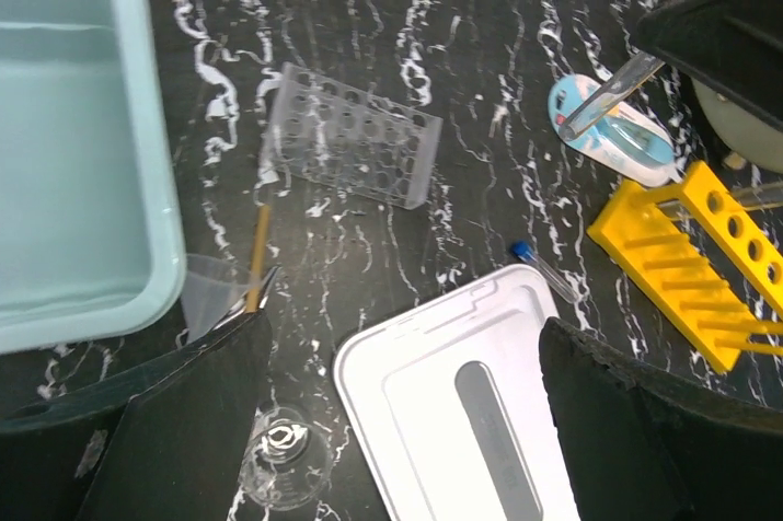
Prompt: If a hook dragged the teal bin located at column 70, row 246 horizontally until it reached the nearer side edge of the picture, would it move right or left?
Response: left

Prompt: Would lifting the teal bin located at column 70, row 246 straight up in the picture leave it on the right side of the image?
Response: no

